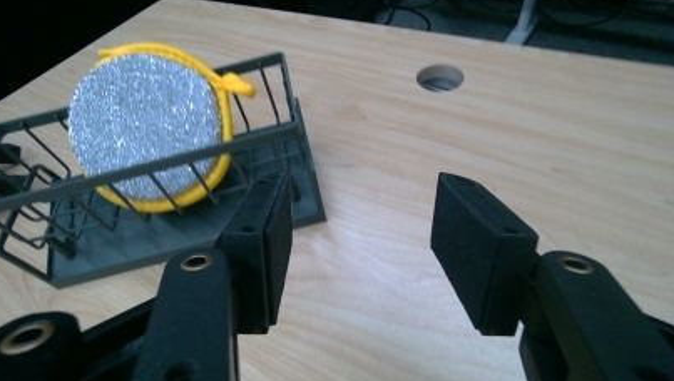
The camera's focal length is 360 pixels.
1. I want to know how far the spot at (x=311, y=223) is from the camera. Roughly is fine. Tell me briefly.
About 298 millimeters.
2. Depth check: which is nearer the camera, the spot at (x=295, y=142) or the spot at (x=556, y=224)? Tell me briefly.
The nearer one is the spot at (x=556, y=224).
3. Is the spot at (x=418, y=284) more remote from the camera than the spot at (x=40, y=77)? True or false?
false
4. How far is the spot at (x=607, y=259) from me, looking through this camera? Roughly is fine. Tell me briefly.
It's roughly 250 millimeters from the lens.
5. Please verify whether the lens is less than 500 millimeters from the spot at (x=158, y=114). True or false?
true
